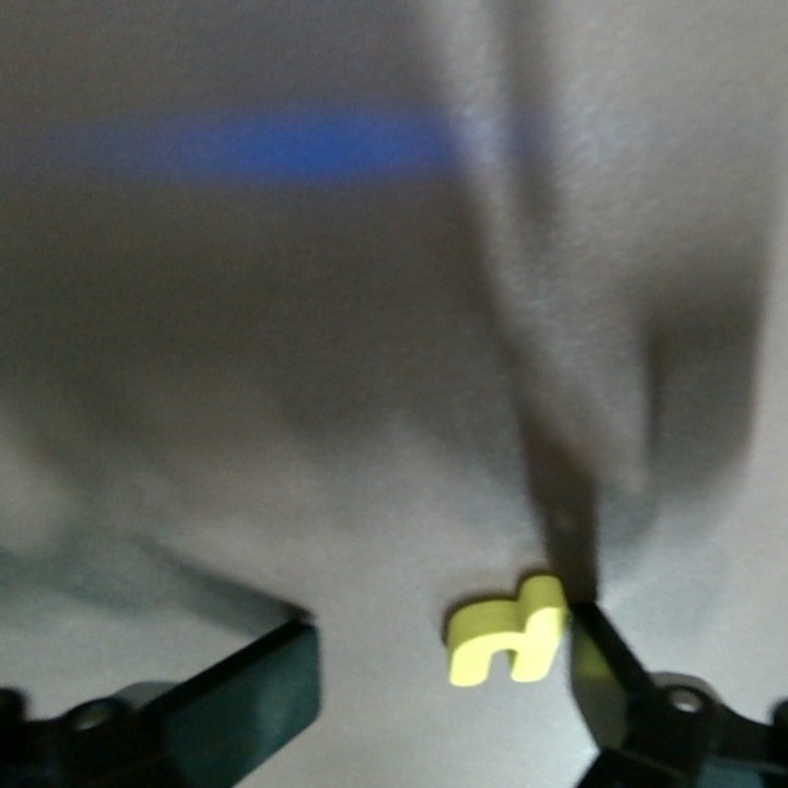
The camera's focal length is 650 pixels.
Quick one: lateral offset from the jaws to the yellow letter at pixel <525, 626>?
0.019 m right, roughly.
